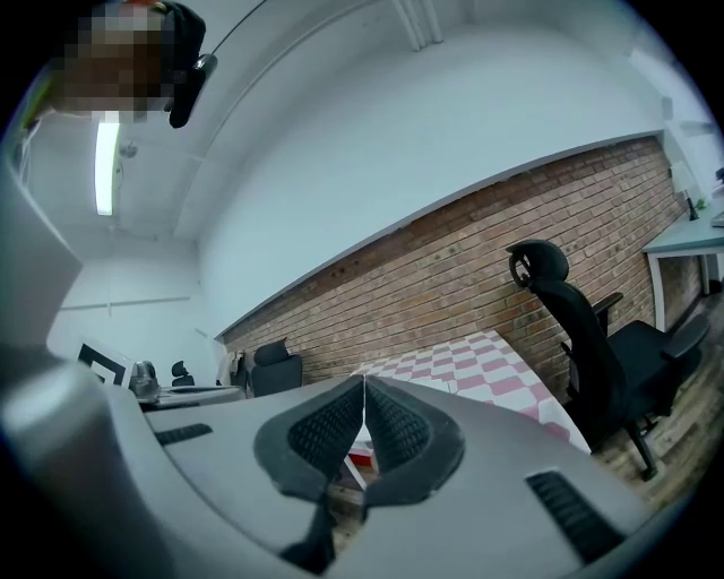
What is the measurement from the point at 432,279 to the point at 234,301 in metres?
1.876

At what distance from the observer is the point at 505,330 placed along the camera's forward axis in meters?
0.714

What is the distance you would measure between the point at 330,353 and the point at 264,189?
4.966 ft

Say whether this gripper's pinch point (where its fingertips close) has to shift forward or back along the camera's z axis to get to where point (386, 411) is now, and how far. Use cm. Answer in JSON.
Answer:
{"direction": "back", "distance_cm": 2.8}

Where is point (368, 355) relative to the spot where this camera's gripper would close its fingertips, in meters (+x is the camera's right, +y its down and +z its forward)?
(0.040, 0.370, 0.951)

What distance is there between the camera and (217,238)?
1762 mm

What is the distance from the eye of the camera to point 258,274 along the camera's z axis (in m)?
1.333

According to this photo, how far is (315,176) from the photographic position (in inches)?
40.25

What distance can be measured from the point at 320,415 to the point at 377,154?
1133mm

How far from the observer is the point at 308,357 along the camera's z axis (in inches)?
51.11

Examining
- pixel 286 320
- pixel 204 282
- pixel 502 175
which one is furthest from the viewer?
pixel 204 282

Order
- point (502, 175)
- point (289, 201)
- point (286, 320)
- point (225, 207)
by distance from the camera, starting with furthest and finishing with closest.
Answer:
point (225, 207), point (286, 320), point (289, 201), point (502, 175)

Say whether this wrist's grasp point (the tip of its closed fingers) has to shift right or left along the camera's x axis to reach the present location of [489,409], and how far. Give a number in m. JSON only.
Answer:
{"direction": "right", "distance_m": 0.062}

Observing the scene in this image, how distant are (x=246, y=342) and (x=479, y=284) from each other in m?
2.320

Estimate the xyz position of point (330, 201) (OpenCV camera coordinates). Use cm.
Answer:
(-19.7, -54.0, 97.3)

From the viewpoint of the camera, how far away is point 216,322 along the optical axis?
74.52 inches

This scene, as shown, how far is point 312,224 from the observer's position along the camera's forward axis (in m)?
1.041

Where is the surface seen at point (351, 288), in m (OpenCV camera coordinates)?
(-0.076, -0.005, 1.092)

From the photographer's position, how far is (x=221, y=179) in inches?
61.60

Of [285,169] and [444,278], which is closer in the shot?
[444,278]

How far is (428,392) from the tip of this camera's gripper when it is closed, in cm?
4.9

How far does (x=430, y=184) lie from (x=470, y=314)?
0.682m

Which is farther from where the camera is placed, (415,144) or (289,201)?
(289,201)

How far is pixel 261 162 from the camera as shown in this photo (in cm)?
131.0

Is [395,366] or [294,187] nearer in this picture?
[395,366]

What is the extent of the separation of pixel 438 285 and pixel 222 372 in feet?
6.695

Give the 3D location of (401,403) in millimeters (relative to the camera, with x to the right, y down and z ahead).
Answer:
(18, 53, 70)
